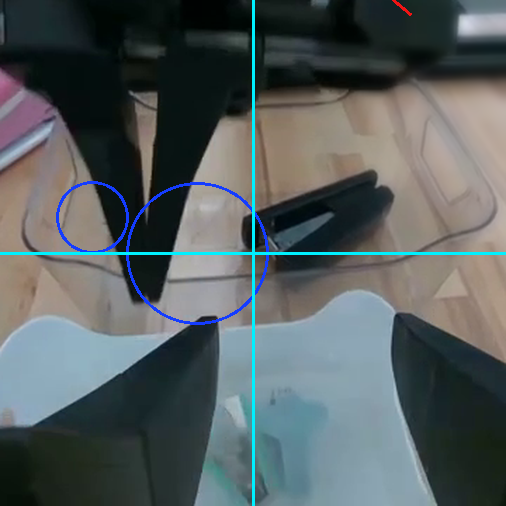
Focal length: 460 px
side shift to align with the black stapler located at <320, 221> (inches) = 1.2 right
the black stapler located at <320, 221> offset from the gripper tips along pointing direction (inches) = 9.2
